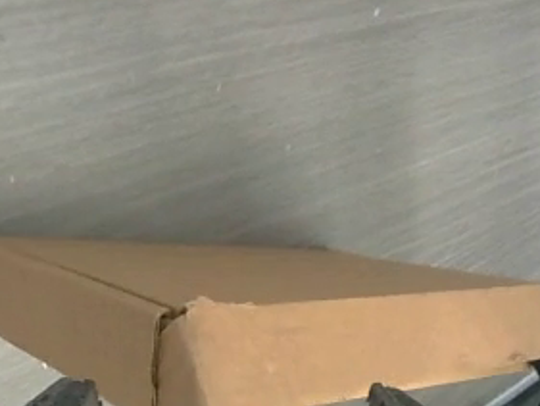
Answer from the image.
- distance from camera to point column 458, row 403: 53.6 centimeters
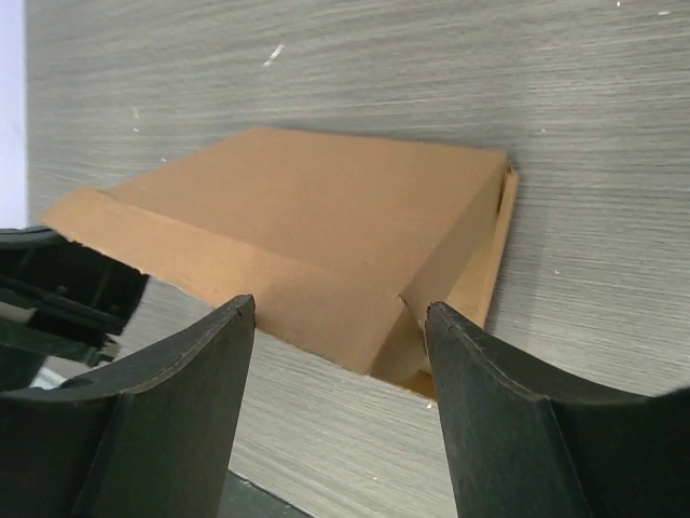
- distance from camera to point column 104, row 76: 45.8 centimeters
